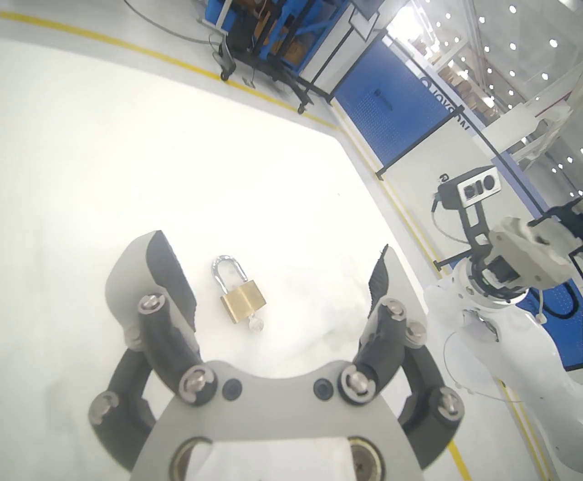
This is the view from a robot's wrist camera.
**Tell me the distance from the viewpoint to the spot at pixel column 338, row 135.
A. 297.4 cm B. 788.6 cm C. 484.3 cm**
A

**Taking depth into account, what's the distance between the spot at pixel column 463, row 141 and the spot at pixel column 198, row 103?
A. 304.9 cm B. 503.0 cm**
A

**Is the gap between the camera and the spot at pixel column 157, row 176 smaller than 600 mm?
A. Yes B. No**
A

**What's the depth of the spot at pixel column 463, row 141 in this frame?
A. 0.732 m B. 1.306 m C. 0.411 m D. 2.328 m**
D

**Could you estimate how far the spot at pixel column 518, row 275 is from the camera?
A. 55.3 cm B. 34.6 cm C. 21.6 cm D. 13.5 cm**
C

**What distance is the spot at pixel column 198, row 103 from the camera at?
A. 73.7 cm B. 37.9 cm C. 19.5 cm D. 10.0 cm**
B

